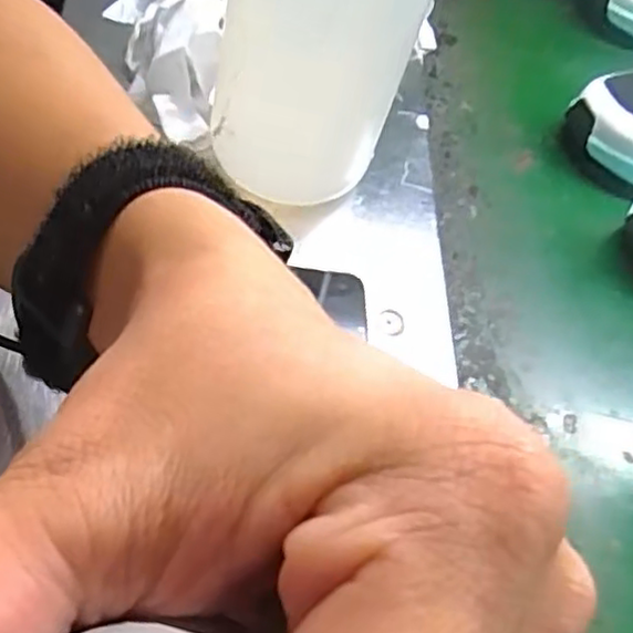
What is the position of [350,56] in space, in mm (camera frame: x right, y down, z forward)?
(14, -141, 444)

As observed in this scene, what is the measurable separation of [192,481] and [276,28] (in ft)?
1.320

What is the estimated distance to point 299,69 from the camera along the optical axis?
465 millimetres

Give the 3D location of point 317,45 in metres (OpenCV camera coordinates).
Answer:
(-0.005, -0.147, 0.443)

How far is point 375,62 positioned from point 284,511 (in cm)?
40.1

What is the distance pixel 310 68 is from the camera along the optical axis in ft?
1.512

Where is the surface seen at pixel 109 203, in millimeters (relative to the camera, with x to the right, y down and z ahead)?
(-44, -22, 150)

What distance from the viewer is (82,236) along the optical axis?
0.492 ft

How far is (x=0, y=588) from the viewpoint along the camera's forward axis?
0.224 feet

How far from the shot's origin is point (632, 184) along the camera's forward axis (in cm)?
53.2

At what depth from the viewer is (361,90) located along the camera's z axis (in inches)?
18.33

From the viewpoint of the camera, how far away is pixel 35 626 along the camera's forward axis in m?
0.070

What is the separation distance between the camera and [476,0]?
2.159ft

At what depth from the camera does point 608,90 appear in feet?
1.735
